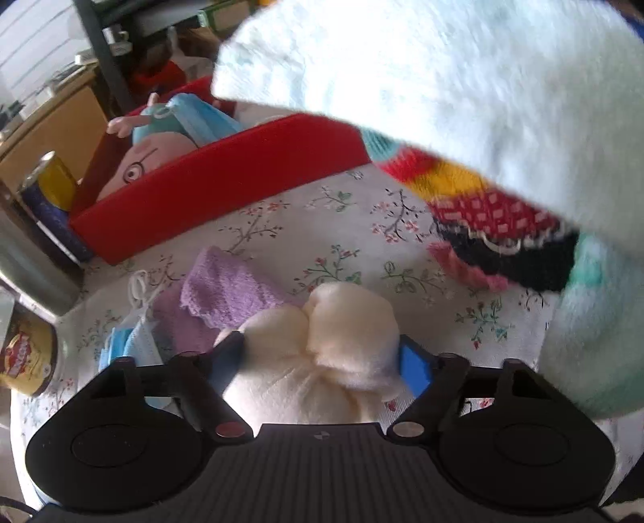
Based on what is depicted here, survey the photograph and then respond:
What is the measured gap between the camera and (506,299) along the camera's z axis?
0.582 feet

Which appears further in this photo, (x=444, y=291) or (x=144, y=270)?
(x=144, y=270)

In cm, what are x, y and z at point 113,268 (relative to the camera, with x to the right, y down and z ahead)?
(-19.4, -0.3, 23.3)

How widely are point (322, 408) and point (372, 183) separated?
0.19 m

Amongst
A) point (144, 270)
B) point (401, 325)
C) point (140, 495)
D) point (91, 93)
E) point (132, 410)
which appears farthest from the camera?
point (91, 93)

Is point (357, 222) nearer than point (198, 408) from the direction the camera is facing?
No

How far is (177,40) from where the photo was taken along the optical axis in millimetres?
496

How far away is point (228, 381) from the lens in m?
0.11

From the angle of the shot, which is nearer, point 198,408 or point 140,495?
point 140,495

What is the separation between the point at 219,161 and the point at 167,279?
3.96 inches

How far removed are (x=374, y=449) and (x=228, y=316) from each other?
14.1cm

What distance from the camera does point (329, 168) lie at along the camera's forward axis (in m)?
0.24

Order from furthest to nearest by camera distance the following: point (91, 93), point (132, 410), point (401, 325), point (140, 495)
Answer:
point (91, 93) > point (401, 325) > point (132, 410) > point (140, 495)

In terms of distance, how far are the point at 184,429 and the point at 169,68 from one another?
0.69 metres

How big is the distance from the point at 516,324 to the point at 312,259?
149mm

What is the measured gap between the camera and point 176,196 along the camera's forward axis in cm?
21.0

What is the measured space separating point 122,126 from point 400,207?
252 millimetres

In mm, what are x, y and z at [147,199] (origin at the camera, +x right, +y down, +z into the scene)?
(-134, -56, 199)

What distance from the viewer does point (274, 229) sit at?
228 mm

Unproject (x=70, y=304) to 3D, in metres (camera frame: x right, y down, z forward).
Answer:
(-0.242, 0.032, 0.215)

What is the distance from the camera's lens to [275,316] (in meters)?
0.14

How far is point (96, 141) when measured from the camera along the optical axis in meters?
0.47

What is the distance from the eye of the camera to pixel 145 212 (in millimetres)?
208
